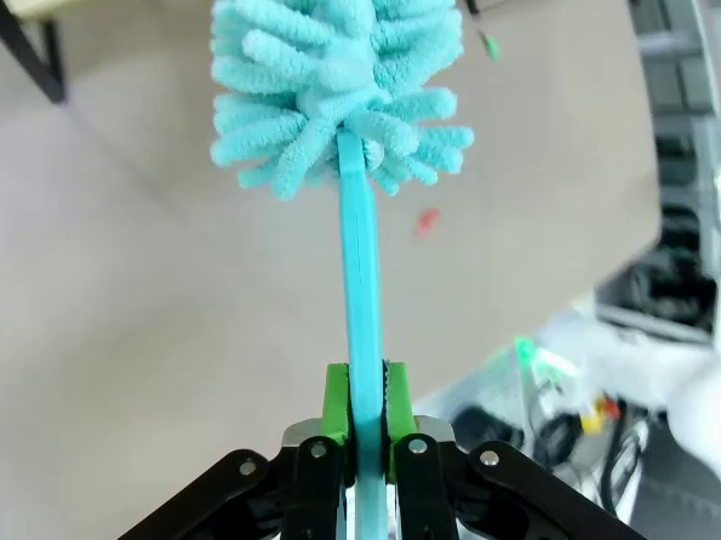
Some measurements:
**If you measured straight from the spot at pixel (x=46, y=504) to the spot at pixel (x=313, y=63) with a ruler, what would you get? Reply in plain English.**
A string stretched from the spot at pixel (x=46, y=504) to the spot at pixel (x=313, y=63) would measure 16 in.

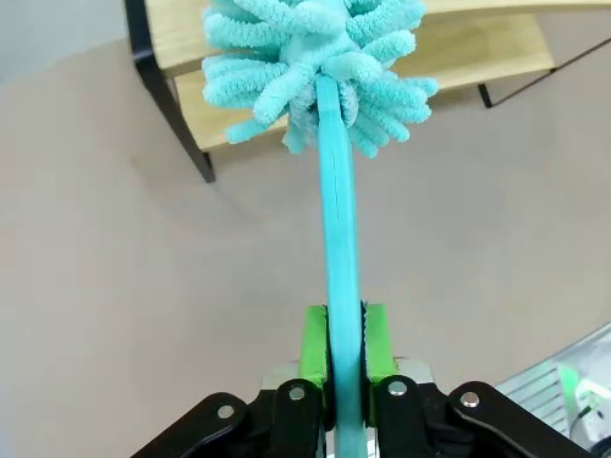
**If you measured straight from the spot at pixel (x=97, y=6) to the spot at pixel (x=235, y=445) with a ruler, what would you get? Reply in plain English.**
A string stretched from the spot at pixel (x=97, y=6) to the spot at pixel (x=235, y=445) would measure 59 in.

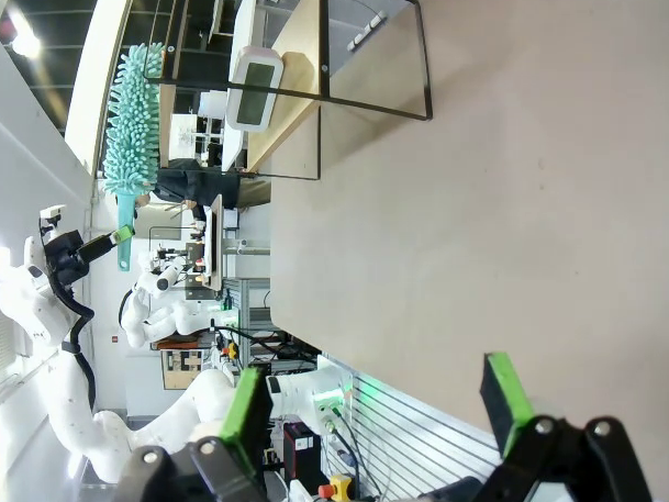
**If you measured straight from the spot at pixel (x=303, y=253) to the spot at pixel (x=370, y=55) with a ruler, what would you get? Reply in plain English.**
A string stretched from the spot at pixel (x=303, y=253) to the spot at pixel (x=370, y=55) would measure 19 in.

